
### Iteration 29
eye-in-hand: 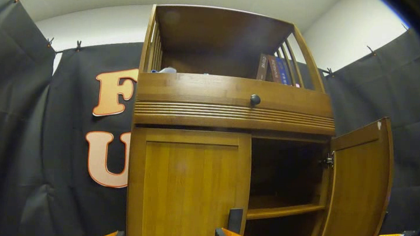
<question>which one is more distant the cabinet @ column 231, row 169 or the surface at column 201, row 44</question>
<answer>surface at column 201, row 44</answer>
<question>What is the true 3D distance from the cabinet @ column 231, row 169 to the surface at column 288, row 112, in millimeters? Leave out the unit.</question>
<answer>227</answer>
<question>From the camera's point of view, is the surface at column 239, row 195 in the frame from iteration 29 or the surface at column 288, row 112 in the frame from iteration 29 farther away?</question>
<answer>surface at column 288, row 112 in the frame from iteration 29</answer>
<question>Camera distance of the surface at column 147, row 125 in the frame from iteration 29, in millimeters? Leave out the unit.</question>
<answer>393</answer>

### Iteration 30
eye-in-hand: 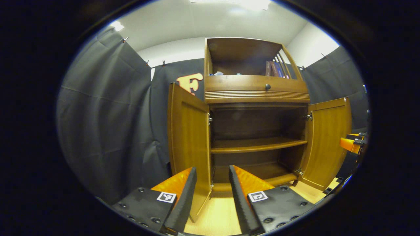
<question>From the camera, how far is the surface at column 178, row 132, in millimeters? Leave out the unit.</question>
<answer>84</answer>
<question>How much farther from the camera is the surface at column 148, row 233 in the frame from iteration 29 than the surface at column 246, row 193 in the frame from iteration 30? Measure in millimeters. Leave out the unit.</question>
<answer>259</answer>
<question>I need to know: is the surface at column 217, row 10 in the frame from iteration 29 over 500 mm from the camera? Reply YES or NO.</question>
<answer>YES</answer>
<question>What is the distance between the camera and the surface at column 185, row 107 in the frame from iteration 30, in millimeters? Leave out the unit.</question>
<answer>100</answer>
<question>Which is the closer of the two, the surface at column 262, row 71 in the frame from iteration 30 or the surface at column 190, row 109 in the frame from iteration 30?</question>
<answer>surface at column 190, row 109 in the frame from iteration 30</answer>
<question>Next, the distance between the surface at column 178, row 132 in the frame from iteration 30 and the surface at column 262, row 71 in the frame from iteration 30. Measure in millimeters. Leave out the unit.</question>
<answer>391</answer>
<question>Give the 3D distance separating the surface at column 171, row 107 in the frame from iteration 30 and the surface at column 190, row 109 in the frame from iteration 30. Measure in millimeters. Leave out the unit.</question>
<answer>37</answer>
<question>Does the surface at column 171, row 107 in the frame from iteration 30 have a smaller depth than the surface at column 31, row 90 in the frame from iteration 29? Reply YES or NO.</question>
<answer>YES</answer>
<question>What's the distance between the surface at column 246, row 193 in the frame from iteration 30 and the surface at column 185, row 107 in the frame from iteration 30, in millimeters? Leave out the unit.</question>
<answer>105</answer>
